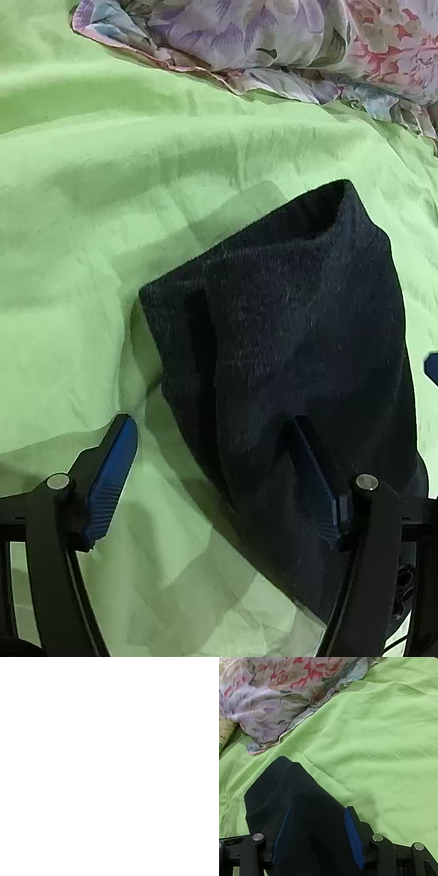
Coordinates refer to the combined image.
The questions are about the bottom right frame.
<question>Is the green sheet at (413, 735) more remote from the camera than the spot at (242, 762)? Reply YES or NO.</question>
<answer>NO</answer>
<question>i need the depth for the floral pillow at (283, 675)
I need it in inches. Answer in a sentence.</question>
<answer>Along the camera's viewing axis, the floral pillow at (283, 675) is 7.7in out.</answer>
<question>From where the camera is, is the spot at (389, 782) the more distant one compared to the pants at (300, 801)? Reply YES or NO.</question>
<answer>NO</answer>
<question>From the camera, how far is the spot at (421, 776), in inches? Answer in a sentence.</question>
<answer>The spot at (421, 776) is at a depth of 4.8in.</answer>
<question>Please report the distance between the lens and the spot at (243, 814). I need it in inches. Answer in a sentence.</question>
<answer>The estimated depth of the spot at (243, 814) from the camera is 7.6in.</answer>
